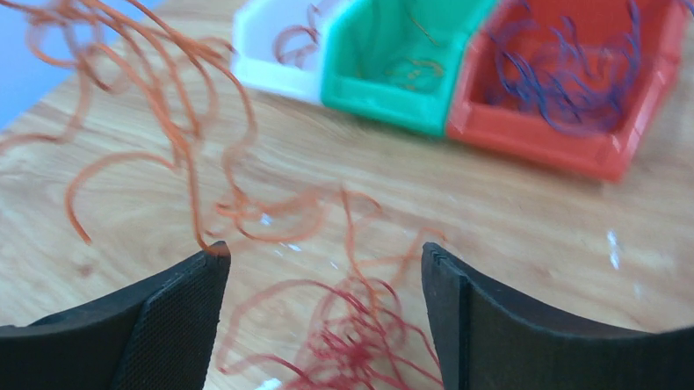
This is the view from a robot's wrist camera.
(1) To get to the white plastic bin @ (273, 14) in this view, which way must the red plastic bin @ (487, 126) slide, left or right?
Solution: Left.
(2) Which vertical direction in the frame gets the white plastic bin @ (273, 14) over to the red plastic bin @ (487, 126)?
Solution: Down.
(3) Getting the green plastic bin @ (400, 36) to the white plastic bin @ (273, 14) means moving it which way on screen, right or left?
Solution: Left.
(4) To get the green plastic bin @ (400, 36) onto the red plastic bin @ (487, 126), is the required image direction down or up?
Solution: Down.
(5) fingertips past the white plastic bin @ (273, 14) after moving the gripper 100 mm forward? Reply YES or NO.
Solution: NO.
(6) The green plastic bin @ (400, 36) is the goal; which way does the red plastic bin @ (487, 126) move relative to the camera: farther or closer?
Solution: Farther.
